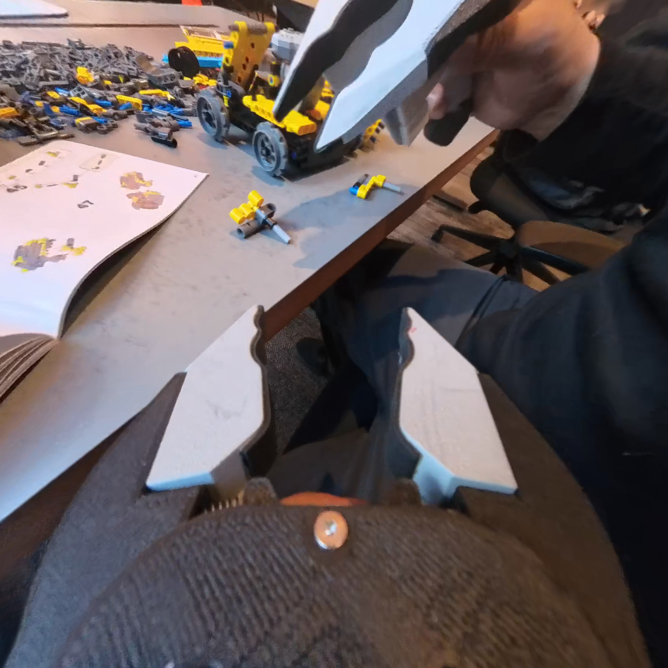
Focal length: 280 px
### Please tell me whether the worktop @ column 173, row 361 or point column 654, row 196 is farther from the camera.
point column 654, row 196

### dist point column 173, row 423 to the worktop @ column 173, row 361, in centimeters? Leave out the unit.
7.8

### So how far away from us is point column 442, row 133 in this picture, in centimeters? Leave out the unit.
22.9

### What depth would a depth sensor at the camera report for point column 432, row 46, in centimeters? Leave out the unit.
12.8

